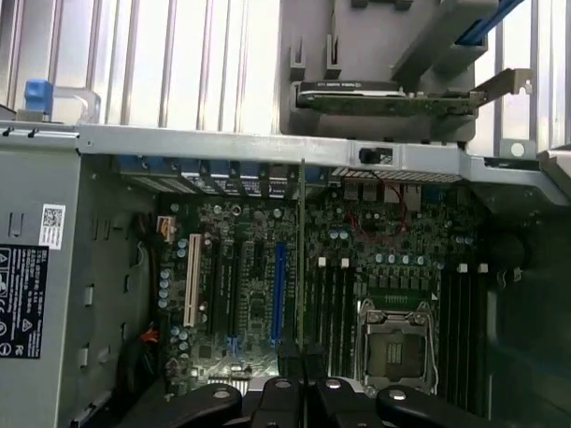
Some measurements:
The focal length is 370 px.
Can you see whether the point at [402, 43] or the point at [17, 234] is farther from the camera?
The point at [402, 43].
In this picture, how far from the camera is the point at [11, 214]?
21.0 cm.
Would you say the point at [163, 103] lies more than 80 cm from where the camera is? Reply YES or NO.
NO.
Can you tell if the point at [561, 125] is more than 80 cm away from the camera? Reply YES or NO.
NO.
From where this photo was taken, how far away is the point at [404, 223]?
36.5 cm.
What is the distance between the camera and the point at [93, 143]?
21.0 cm.
